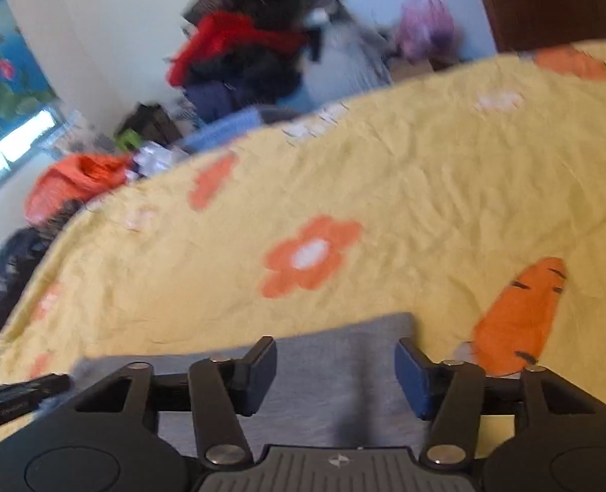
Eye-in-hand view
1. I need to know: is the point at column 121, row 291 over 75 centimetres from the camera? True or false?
False
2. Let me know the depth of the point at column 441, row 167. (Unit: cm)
About 33.3 centimetres
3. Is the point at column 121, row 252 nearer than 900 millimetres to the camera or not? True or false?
True
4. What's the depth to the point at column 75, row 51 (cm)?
About 224.5 centimetres
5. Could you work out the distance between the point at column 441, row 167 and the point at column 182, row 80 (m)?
About 1.748 metres
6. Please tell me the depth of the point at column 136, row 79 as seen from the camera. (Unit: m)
About 2.480 metres
